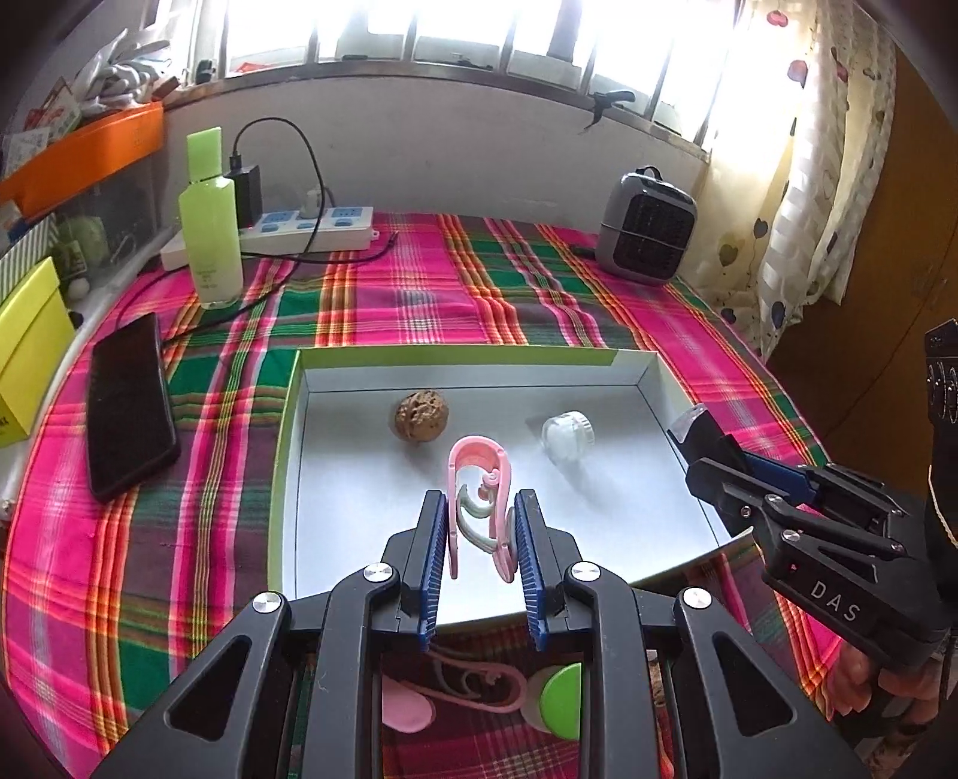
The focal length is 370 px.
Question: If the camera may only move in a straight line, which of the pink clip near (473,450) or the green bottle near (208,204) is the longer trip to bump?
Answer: The green bottle.

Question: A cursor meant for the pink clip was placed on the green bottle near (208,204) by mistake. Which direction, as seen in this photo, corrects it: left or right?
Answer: Right.

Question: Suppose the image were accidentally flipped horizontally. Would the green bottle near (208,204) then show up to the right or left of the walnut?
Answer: Right.

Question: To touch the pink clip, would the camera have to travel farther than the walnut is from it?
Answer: No.

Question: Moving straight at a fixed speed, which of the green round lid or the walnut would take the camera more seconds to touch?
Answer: The walnut.

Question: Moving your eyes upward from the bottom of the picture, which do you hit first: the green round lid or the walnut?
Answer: The green round lid.

